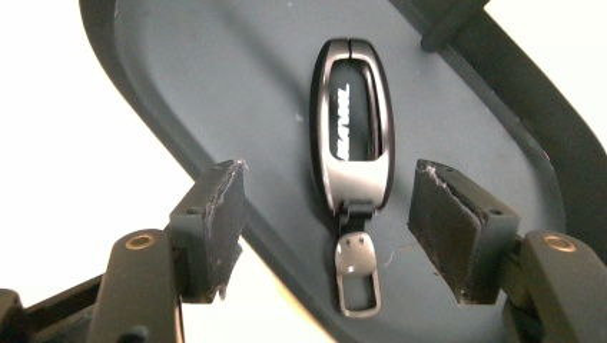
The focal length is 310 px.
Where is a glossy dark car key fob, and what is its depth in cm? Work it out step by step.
Location: (351, 110)
Edge pixels: (347, 40), (361, 317)
Span in pixels = sqrt((361 - 347)^2 + (317 - 40)^2) = 277 px
Real span ≈ 13.8 cm
Distance = focal length * real span / span in pixels = 310 * 13.8 / 277 = 15.4 cm
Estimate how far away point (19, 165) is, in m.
0.152
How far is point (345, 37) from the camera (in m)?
0.154
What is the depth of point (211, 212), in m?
0.072
